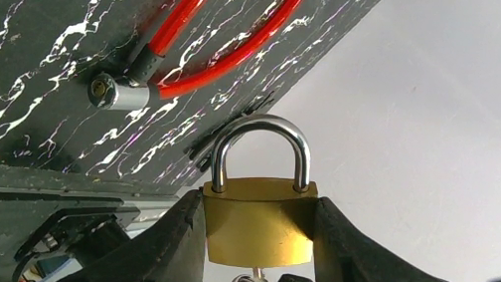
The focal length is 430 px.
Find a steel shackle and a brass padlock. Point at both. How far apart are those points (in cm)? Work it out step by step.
Steel shackle: at (286, 132), depth ~ 13.4 cm
Brass padlock: at (256, 208), depth ~ 13.6 cm
Offset in the image plane ~ 2.6 cm
Depth offset = 13.6 - 13.4 = 0.2 cm
Distance = sqrt(offset in the image plane**2 + depth offset**2) = sqrt(2.6**2 + 0.2**2) = 2.6 cm
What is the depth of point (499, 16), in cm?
76.8
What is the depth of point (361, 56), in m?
0.782
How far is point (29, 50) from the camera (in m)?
0.230
